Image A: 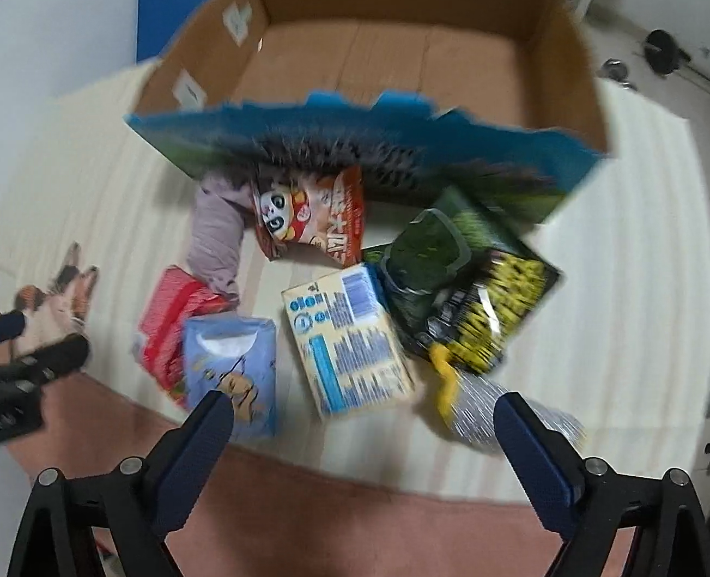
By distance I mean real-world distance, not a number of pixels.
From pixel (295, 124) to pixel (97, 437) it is 42.0cm.
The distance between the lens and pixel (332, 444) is 27.3cm.
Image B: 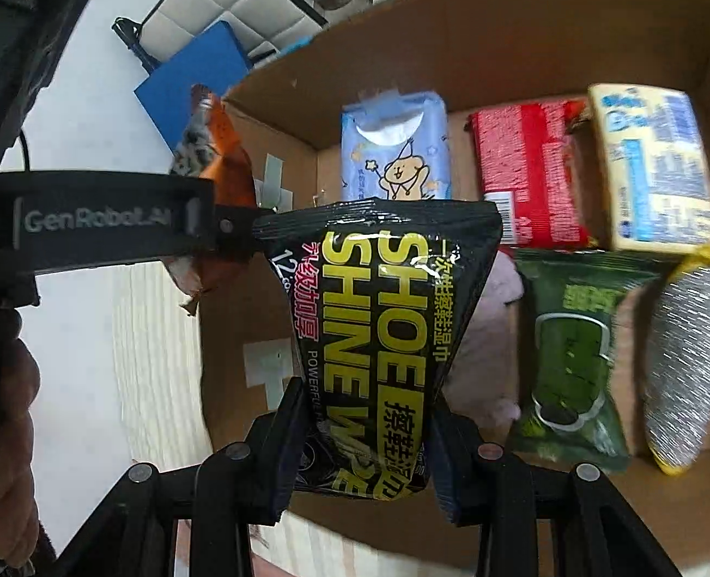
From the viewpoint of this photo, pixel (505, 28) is 11.2cm away.
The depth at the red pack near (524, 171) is 15.3cm.
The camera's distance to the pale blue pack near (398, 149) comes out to 18.0cm.
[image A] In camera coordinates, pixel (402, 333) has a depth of 26.2cm.
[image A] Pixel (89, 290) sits 32.9cm from the camera.
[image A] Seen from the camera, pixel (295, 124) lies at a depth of 17.9cm.
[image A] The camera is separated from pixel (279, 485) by 27.2cm.
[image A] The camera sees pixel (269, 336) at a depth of 26.2cm.
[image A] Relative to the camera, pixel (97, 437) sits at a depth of 29.9cm.
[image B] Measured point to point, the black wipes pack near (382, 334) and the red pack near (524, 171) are 12.7cm apart.
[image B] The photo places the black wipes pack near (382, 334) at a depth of 8.9cm.
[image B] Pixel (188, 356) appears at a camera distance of 37.8cm.
